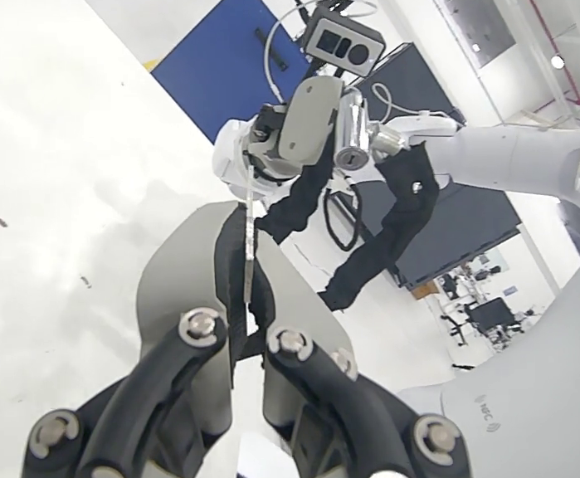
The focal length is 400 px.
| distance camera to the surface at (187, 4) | 3.890m |
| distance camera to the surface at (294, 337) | 0.090m |
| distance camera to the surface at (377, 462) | 0.067m |
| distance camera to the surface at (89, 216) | 0.375m |
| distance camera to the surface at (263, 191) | 0.425m |
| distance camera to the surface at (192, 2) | 4.024m |
